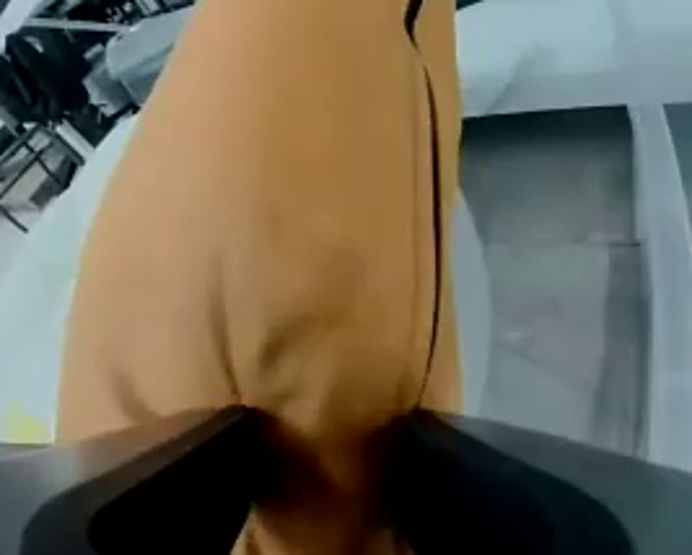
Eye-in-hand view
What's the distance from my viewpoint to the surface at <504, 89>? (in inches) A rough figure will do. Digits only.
17
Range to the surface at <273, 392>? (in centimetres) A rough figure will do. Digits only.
10
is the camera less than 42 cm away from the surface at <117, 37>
No
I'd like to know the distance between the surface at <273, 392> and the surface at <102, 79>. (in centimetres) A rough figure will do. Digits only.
223
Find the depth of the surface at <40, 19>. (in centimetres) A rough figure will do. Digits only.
69
